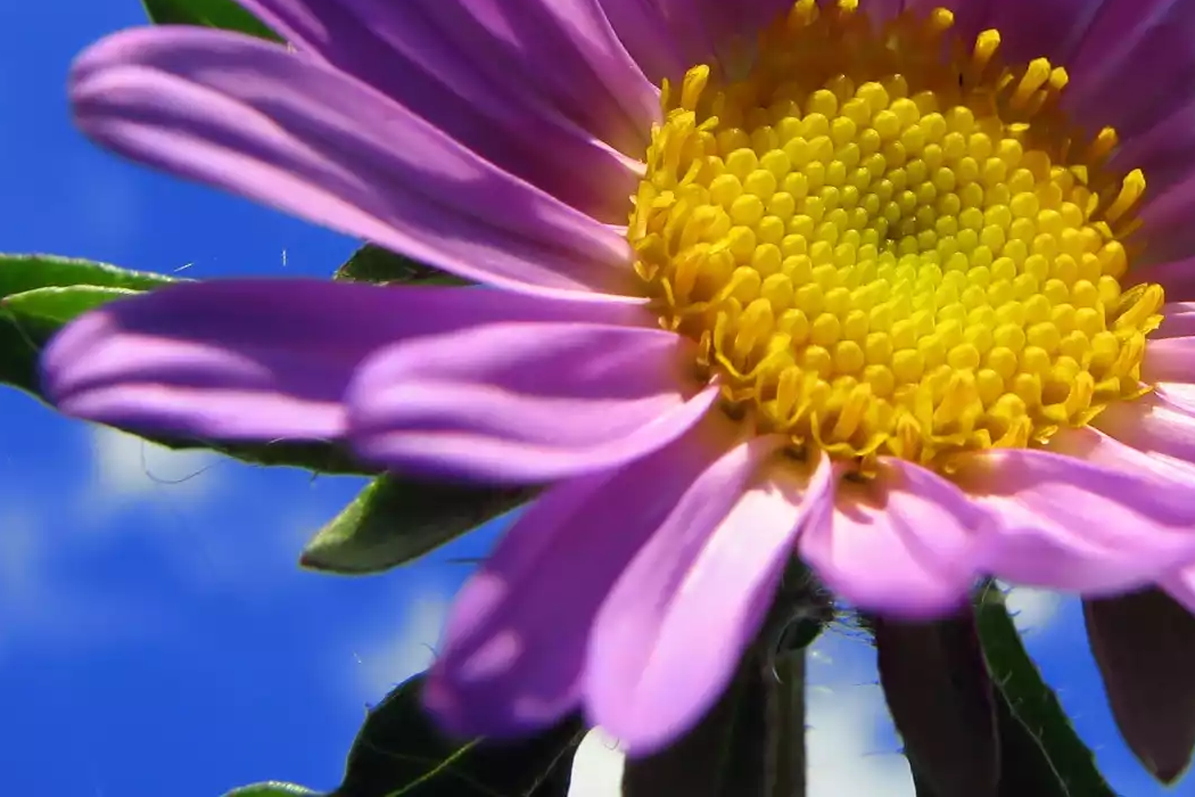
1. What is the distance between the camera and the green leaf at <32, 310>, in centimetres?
10.2
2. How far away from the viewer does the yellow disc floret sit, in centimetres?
12.2
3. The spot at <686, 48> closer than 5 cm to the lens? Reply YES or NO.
NO.
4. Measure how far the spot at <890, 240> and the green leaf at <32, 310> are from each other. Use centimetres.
3.7
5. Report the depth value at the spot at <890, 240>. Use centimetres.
12.2
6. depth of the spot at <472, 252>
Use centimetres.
10.5
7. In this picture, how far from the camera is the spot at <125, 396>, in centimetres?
9.0
